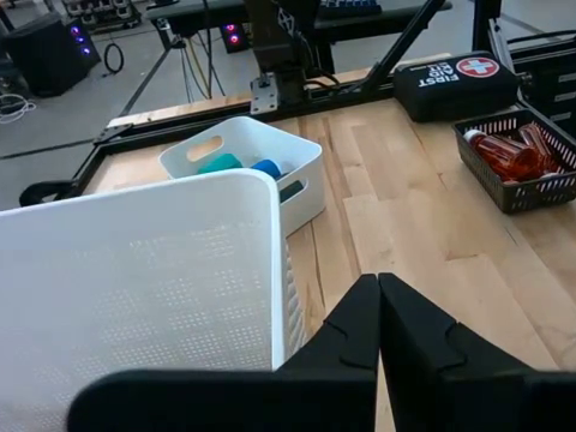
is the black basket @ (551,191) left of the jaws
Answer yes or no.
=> no
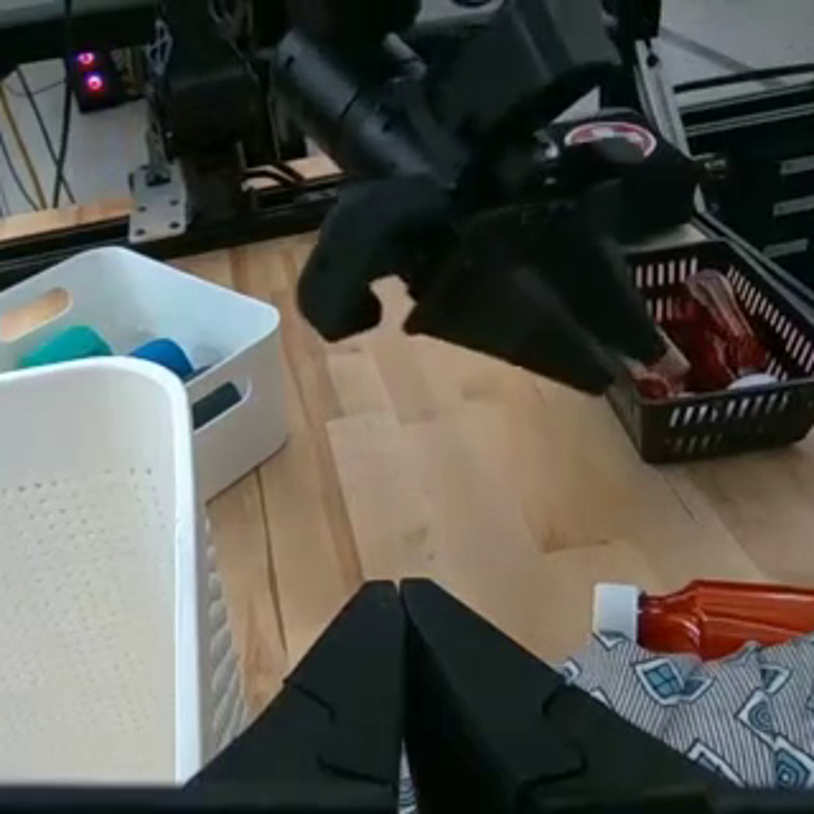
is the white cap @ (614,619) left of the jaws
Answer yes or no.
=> no
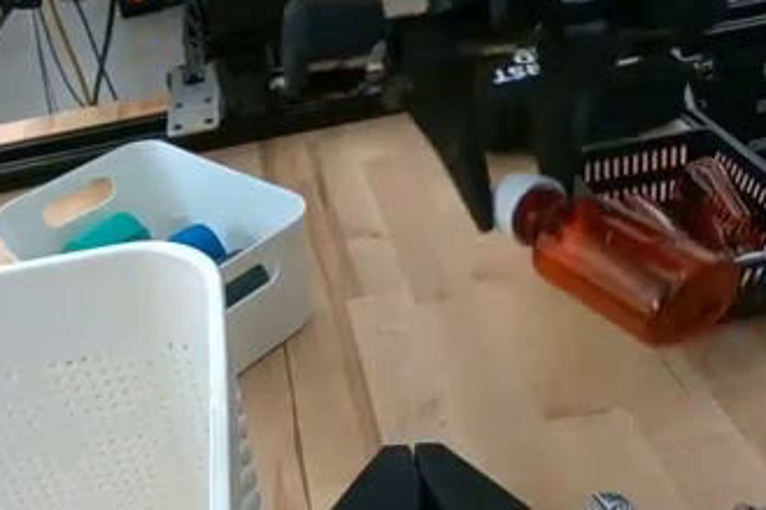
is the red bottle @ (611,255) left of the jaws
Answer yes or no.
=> no
